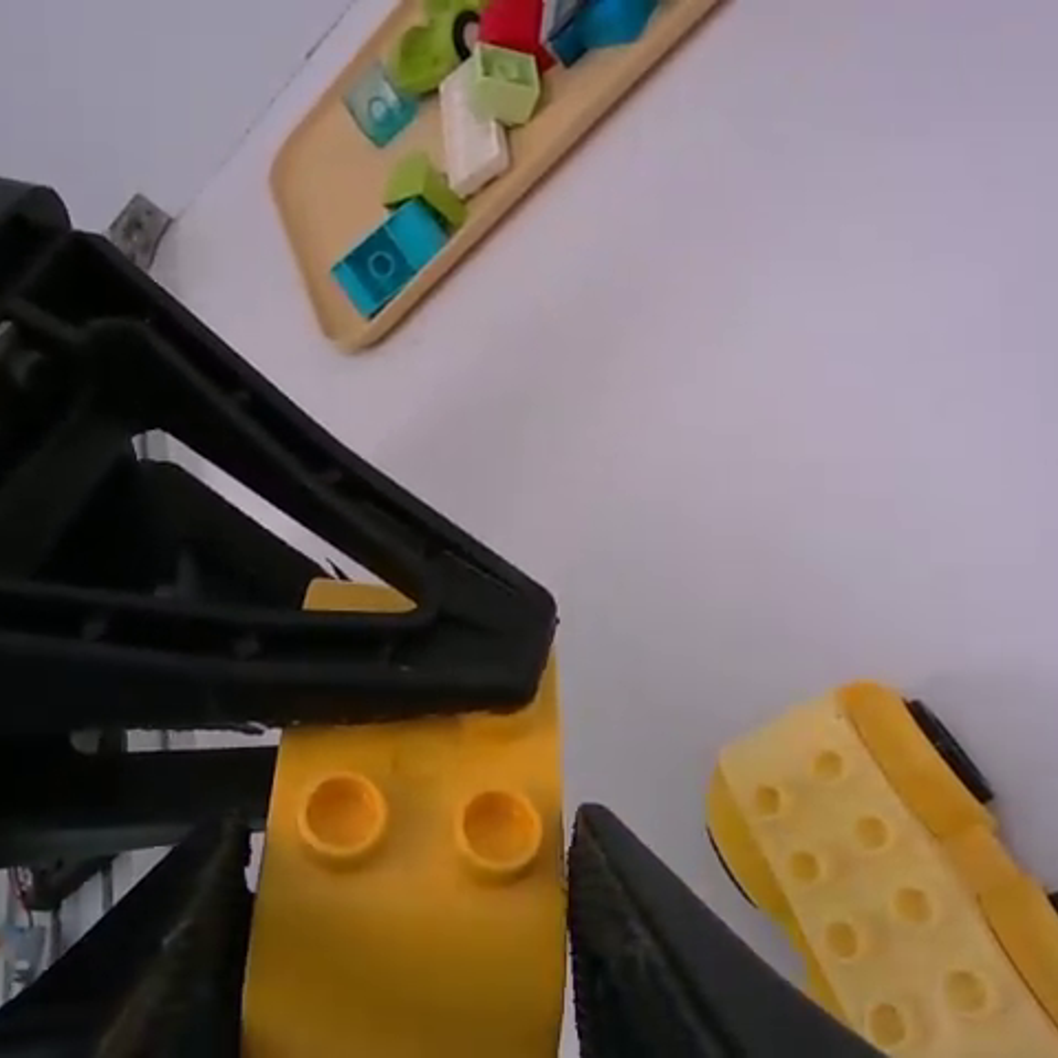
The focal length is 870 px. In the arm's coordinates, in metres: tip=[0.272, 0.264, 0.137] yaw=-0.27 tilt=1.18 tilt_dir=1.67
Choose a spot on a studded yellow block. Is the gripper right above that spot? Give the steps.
Studded yellow block: pixel (415, 880)
Going straight down, the gripper lands at: (410, 856)
Offset right in the picture: about 0.008 m
Offset up in the picture: about -0.005 m
Picture right, in the arm's axes = (cos(yaw), sin(yaw)) = (cos(-0.27), sin(-0.27)) = (0.964, -0.267)
Picture up, in the arm's axes = (-sin(yaw), cos(yaw)) = (0.267, 0.964)
Move = offset right * picture right + offset up * picture up = 0.008 * (0.964, -0.267) + (-0.005) * (0.267, 0.964) = (0.006, -0.007) m
Target = tip + move = (0.272, 0.264) + (0.006, -0.007) = (0.278, 0.257) m
Length of the move = sqrt(0.006^2 + (-0.007)^2) = 0.009 m
Lined up (within 0.02 m)? 0.009 < 0.02, so yes
